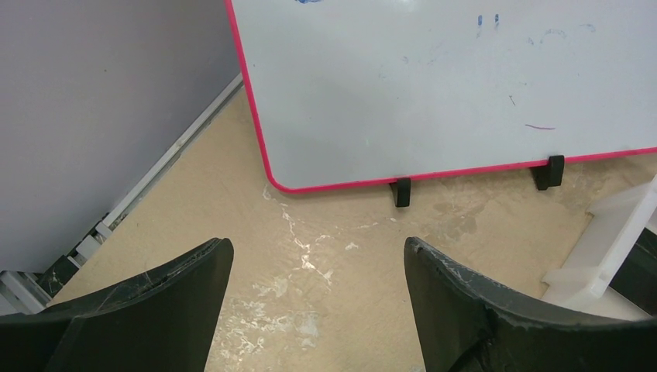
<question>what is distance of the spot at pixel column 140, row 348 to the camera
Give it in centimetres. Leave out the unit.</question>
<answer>7.7</answer>
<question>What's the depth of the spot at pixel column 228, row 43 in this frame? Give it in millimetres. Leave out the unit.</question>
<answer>404</answer>
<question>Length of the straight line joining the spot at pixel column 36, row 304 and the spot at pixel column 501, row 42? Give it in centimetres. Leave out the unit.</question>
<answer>51.0</answer>
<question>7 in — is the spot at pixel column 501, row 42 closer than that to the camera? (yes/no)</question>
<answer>No.</answer>
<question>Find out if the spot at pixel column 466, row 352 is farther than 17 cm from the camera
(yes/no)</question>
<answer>No.</answer>
